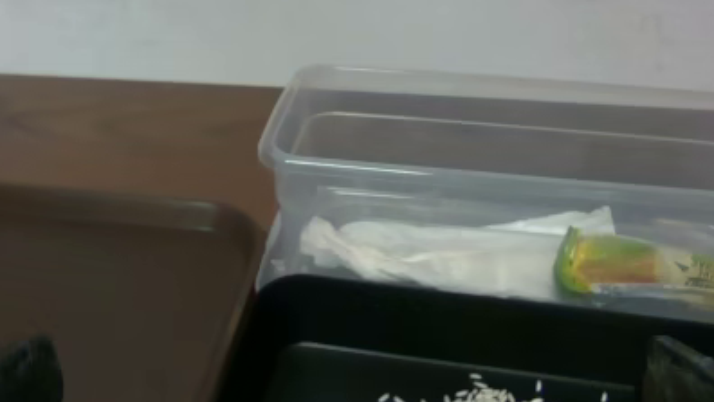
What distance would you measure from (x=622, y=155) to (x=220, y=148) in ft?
1.035

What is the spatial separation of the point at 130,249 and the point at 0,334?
0.090 m

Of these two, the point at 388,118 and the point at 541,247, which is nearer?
the point at 541,247

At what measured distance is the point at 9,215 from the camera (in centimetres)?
40.4

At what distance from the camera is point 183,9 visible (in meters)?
0.576

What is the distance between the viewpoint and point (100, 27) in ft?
1.929

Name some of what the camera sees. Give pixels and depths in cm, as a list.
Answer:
- black tray (312, 338): 32.0 cm
- tub (545, 157): 40.5 cm

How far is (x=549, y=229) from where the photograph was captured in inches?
13.00

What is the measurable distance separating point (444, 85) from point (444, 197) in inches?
4.24

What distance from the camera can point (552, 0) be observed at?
560 mm

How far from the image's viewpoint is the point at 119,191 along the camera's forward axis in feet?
1.435

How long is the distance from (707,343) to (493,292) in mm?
105

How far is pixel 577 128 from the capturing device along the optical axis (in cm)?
39.1

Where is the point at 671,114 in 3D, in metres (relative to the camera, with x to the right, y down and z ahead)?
(0.204, -0.056, 0.381)

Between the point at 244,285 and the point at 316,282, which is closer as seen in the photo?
the point at 316,282

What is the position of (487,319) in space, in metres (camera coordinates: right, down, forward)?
(0.066, 0.060, 0.301)

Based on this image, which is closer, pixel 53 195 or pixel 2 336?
pixel 2 336

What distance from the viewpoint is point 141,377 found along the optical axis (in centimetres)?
29.6
